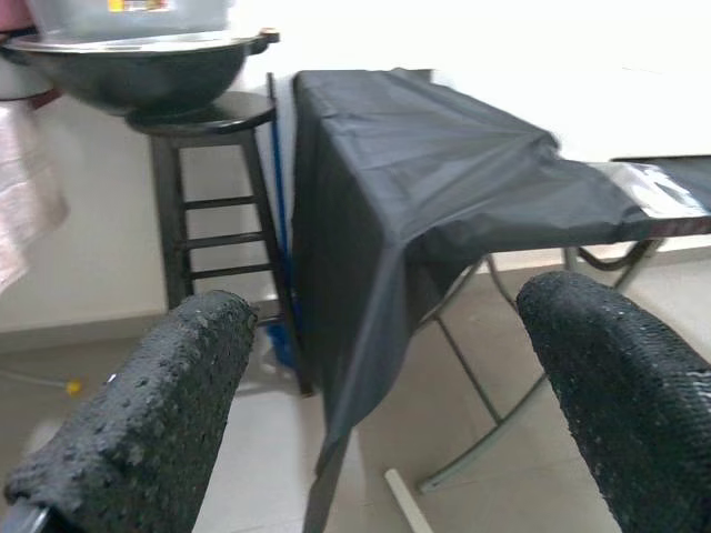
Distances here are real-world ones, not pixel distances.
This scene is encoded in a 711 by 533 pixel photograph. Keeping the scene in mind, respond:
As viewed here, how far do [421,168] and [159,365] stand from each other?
0.395 metres

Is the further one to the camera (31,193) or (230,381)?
(31,193)

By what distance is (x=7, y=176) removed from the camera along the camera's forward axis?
2.145 ft

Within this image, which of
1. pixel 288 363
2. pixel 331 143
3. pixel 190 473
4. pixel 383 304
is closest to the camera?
pixel 190 473

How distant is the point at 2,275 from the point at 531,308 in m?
0.742

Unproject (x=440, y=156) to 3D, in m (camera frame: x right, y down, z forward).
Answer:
(0.081, -0.117, 0.471)

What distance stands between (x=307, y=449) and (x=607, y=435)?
93.9cm

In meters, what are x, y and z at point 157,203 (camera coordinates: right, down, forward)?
(-0.364, -0.116, 0.805)

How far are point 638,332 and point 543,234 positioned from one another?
286mm

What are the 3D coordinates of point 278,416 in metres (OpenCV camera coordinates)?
(-0.185, 0.326, 1.001)

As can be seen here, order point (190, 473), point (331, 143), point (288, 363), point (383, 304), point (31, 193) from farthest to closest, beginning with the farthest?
1. point (288, 363)
2. point (31, 193)
3. point (331, 143)
4. point (383, 304)
5. point (190, 473)

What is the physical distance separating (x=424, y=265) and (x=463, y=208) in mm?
58

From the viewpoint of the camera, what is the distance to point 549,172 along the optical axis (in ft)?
1.433

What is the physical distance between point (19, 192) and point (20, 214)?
0.112 feet

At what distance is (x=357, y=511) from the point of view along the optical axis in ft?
2.723

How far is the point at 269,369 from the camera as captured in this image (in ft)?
3.712

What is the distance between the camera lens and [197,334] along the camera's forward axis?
7.6 cm

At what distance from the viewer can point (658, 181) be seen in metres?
0.428

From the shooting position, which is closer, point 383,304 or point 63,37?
point 383,304

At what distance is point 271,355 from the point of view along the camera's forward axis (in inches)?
46.15

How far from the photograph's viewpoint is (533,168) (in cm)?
44.7

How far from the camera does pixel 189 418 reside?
0.070m

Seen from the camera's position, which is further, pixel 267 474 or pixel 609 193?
pixel 267 474
